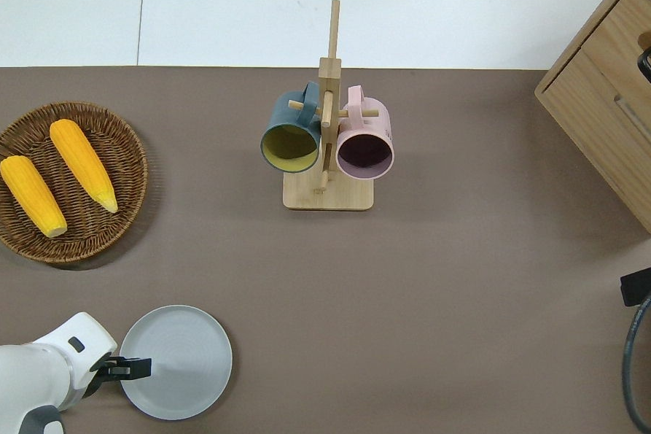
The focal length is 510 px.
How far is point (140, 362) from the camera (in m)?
0.737
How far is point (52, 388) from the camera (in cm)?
57.1
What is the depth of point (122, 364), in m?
0.750
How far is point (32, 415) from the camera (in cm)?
52.2
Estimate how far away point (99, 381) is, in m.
0.688
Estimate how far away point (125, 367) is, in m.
0.713
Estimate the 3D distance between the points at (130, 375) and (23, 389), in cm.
20.1
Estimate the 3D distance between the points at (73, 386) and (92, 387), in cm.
7.2
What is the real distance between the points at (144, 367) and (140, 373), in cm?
2.3
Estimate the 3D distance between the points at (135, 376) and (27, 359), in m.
0.196
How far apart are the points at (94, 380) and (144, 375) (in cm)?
8.5
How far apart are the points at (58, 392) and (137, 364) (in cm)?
14.8
